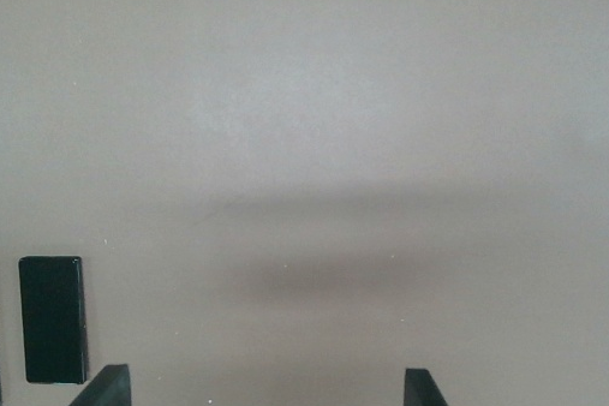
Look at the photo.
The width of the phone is 2.9in.
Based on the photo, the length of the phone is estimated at 6.1in.
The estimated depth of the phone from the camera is 21.7in.
